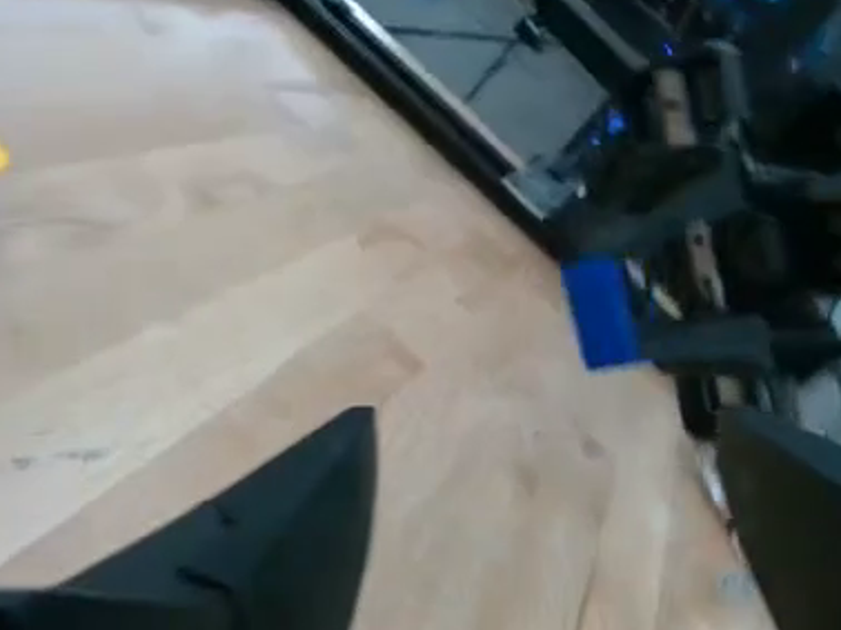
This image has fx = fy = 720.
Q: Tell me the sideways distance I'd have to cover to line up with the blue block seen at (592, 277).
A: Right 1.1 inches.
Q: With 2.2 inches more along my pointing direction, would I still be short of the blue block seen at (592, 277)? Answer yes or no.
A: Yes.
